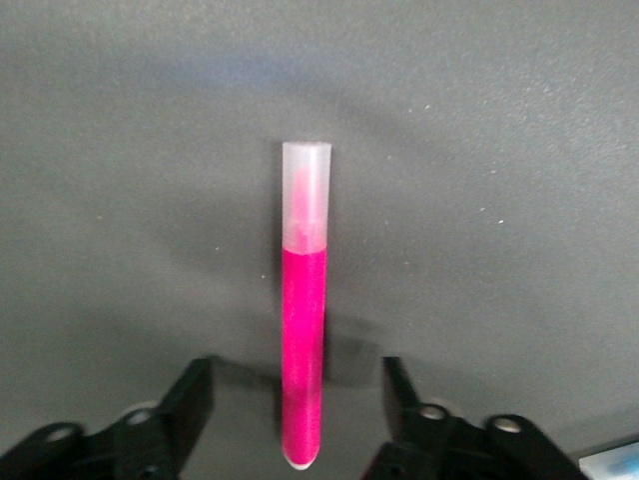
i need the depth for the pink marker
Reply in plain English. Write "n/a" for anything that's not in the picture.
The distance from the camera to the pink marker is 5.6 inches.
